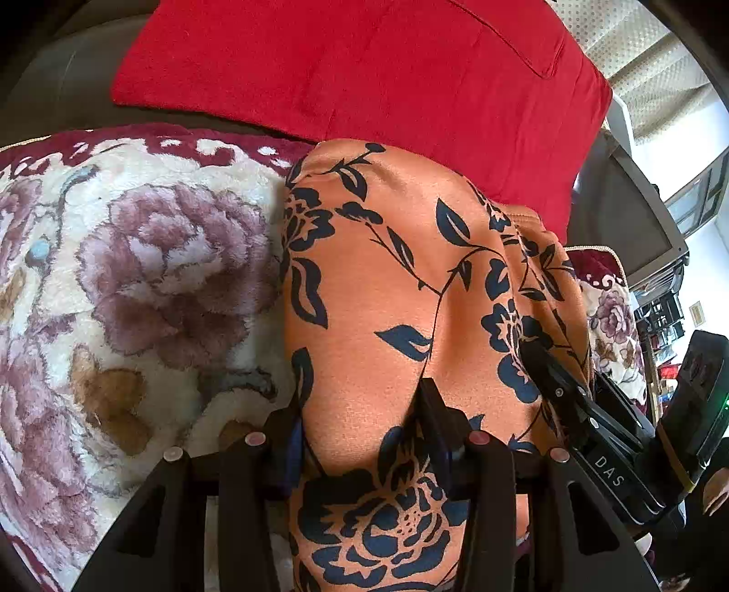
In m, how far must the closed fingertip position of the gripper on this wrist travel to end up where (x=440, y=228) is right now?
0.09

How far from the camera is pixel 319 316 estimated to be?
0.09 metres

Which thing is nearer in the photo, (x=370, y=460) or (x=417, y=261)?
(x=370, y=460)

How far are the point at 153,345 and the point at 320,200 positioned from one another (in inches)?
3.69

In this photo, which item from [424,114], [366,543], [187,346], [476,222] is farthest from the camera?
[424,114]

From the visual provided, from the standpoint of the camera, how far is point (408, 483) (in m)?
0.08

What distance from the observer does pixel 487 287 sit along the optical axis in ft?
0.42

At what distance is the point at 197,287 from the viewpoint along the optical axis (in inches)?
4.34

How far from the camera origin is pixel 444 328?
0.12m

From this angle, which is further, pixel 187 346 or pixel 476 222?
pixel 476 222

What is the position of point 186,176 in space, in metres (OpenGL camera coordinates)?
(-0.102, 0.078, -0.125)

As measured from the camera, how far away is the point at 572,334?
0.470 ft

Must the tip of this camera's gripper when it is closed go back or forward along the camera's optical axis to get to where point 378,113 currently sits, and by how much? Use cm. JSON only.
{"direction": "forward", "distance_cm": 7.9}

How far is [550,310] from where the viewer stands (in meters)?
0.15

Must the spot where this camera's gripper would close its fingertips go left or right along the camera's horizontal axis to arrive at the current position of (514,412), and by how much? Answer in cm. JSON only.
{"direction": "right", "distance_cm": 7.3}

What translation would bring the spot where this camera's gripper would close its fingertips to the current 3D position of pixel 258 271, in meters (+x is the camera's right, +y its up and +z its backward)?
(-0.051, 0.055, 0.000)

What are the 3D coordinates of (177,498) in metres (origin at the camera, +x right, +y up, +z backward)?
(-0.045, -0.045, -0.045)

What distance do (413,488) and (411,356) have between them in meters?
0.05

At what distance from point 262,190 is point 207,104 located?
0.11m

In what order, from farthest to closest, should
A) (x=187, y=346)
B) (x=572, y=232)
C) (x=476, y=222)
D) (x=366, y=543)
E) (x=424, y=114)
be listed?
(x=572, y=232), (x=424, y=114), (x=476, y=222), (x=187, y=346), (x=366, y=543)

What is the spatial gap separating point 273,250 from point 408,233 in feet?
0.23

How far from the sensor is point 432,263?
122 mm

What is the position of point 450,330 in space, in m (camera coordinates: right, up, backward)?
(0.038, -0.008, -0.118)

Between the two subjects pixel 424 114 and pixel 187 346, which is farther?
pixel 424 114

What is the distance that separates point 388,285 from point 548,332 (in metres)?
0.12

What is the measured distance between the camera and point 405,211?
0.407 ft

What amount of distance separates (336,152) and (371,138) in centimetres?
12.1
